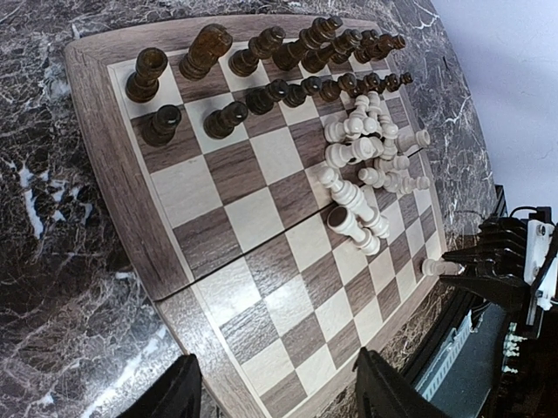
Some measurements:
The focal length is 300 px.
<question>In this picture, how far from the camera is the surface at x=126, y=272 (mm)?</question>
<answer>Roughly 151 millimeters from the viewpoint.</answer>
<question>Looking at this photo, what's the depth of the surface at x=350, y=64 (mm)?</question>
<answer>Maybe 227 millimeters.</answer>
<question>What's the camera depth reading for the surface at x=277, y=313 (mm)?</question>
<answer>174 millimeters.</answer>
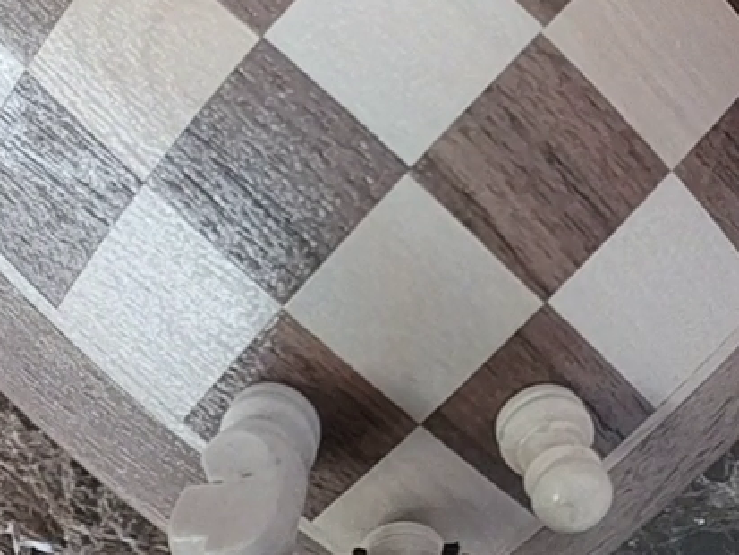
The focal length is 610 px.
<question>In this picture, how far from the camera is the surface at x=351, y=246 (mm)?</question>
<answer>Roughly 95 millimeters from the viewpoint.</answer>
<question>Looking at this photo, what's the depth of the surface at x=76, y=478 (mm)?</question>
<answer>Maybe 139 millimeters.</answer>
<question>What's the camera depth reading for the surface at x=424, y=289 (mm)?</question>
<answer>96 millimeters.</answer>
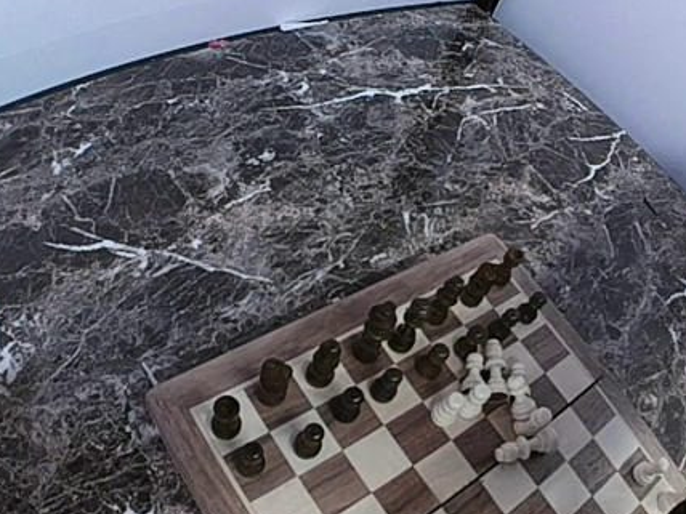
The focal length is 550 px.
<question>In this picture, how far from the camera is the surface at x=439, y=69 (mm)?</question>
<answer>Roughly 604 millimeters from the viewpoint.</answer>
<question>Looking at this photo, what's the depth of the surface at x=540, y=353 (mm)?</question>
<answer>Maybe 368 millimeters.</answer>
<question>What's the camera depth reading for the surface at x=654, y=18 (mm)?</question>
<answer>604 millimeters.</answer>
